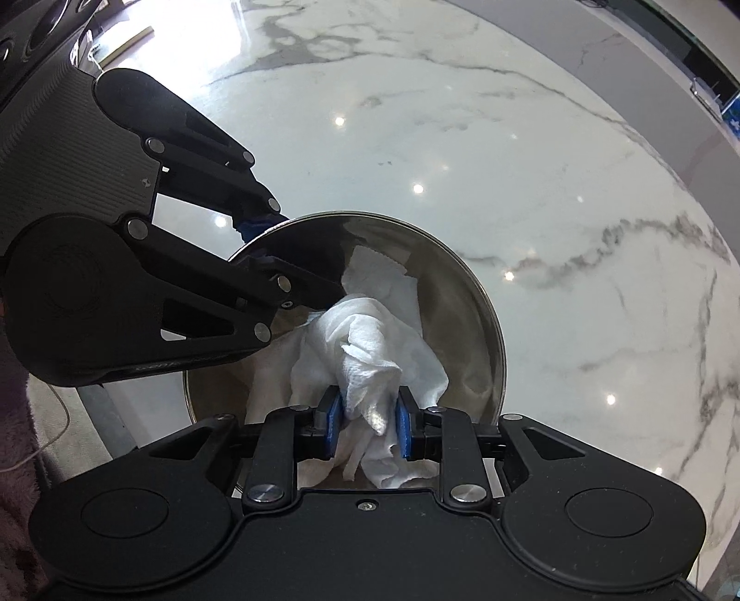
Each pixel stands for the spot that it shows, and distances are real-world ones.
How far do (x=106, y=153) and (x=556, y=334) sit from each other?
25.8 centimetres

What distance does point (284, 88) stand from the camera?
26.8 centimetres

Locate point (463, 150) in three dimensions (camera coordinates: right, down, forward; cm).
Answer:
(7.8, -13.1, 25.3)

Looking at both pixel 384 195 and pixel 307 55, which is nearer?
pixel 384 195

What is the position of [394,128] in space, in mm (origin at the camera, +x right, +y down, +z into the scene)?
(23, -150, 255)

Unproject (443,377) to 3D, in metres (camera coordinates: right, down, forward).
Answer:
(0.032, 0.027, 0.140)

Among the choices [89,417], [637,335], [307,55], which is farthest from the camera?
[89,417]

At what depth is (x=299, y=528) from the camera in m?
0.049

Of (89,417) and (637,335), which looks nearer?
(637,335)

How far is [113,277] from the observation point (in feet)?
0.222

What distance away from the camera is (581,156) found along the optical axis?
0.264 metres

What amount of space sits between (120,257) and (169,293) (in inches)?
0.70

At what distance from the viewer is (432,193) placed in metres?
0.238

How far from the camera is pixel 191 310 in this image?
0.091m

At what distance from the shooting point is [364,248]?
144mm

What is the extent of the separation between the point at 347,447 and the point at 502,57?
0.430 m

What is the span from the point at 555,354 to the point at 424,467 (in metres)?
0.139

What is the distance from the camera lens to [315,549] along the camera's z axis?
0.044 m

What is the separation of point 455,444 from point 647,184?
380 mm

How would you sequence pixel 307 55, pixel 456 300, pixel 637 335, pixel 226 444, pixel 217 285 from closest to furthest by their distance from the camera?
pixel 226 444 → pixel 217 285 → pixel 456 300 → pixel 637 335 → pixel 307 55

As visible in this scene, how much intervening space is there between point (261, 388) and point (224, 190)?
85mm

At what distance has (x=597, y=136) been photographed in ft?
0.909

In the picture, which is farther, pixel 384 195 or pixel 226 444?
pixel 384 195
